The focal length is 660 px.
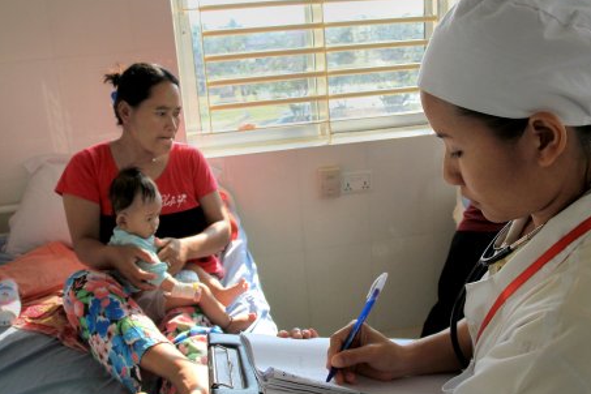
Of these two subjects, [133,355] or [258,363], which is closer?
[258,363]

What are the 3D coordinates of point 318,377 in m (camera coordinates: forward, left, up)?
(1.13, -0.04, -0.31)

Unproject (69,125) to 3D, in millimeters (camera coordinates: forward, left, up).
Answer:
(2622, 878, 277)

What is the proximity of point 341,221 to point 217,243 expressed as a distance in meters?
0.85

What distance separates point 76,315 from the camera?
178cm

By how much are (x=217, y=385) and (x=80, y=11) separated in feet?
6.36

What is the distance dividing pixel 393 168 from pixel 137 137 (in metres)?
1.17

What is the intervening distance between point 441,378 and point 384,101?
1.94 meters

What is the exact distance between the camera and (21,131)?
2.61 meters

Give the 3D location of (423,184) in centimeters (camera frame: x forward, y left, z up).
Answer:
(286, -56, 5)

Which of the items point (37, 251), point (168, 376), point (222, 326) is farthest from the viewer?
point (37, 251)

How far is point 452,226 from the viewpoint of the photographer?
2.93m

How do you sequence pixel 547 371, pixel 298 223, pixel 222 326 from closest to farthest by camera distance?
pixel 547 371 < pixel 222 326 < pixel 298 223

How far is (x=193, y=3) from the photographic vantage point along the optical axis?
2.71m

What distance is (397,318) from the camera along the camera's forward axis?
3013mm

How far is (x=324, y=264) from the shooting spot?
2880 mm

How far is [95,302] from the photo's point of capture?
1730mm

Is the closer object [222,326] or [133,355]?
[133,355]

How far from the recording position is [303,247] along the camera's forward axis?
9.34 feet

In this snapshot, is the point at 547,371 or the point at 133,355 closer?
the point at 547,371

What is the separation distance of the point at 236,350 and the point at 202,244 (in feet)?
3.09

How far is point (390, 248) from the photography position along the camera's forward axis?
9.56ft

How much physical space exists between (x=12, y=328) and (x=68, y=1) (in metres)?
1.25
